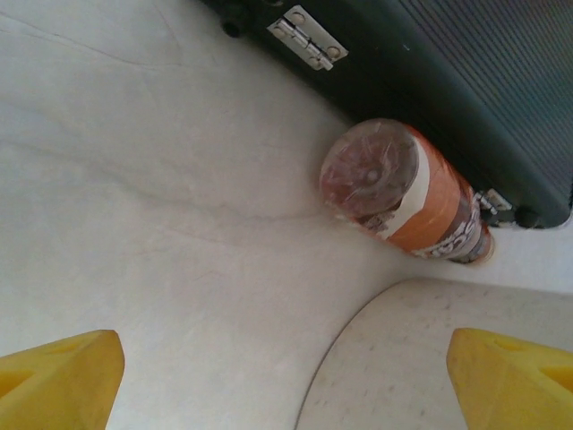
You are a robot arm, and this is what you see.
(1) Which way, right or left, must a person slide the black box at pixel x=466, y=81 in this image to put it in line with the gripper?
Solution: left
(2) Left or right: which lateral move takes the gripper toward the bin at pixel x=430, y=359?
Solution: right
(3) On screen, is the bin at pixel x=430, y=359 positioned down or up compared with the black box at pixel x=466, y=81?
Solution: down
